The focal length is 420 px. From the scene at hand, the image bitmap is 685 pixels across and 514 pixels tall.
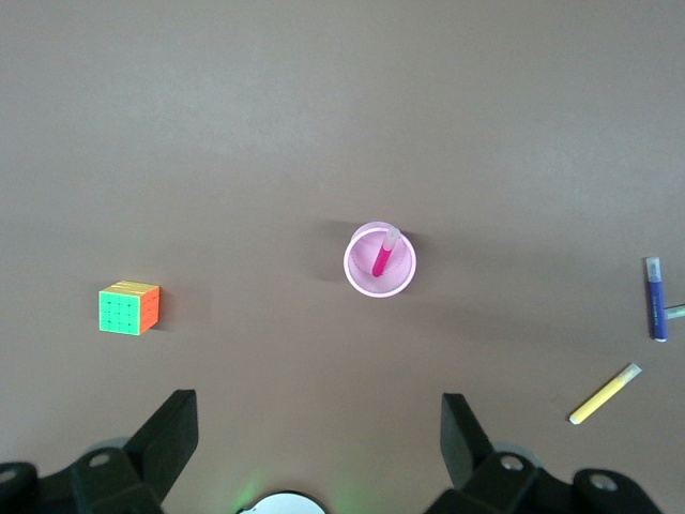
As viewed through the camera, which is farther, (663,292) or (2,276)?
(2,276)

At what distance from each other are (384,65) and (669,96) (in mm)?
383

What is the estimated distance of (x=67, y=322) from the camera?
0.657m

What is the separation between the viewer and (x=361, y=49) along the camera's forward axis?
21.92 inches

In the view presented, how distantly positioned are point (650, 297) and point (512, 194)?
257 mm

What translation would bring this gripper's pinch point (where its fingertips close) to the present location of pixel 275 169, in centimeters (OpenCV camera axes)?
(-9.0, -19.4, 43.1)

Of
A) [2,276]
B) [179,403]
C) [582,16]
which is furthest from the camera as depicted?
[2,276]

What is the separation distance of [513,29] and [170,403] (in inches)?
23.84

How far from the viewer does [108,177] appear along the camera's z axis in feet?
1.994

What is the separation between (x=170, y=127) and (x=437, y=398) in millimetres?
571

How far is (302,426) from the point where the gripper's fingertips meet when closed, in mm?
553

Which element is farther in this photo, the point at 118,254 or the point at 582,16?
the point at 118,254

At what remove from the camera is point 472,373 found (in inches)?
25.27

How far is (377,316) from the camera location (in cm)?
63.1

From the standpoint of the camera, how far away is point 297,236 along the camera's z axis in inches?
24.12

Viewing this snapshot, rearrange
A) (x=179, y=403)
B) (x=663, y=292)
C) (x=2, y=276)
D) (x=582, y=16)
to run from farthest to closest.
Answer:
(x=2, y=276) > (x=663, y=292) > (x=582, y=16) > (x=179, y=403)

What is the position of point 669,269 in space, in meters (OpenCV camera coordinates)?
(0.470, 0.011, 0.596)

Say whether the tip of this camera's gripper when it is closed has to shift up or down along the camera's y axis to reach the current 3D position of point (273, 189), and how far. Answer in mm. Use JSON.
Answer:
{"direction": "up", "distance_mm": 167}

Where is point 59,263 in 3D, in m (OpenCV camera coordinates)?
(-0.444, 0.004, 0.638)

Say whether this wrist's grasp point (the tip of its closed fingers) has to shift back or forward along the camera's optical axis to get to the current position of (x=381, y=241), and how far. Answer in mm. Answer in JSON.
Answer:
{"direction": "forward", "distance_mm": 438}

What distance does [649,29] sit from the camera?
53.5 centimetres

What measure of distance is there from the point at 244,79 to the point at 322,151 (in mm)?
145

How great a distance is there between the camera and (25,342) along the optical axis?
66.7 centimetres

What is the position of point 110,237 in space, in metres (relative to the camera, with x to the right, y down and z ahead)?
(-0.357, -0.037, 0.626)

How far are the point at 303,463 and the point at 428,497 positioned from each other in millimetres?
217

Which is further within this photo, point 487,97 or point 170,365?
point 170,365

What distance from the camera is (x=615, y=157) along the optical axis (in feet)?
1.866
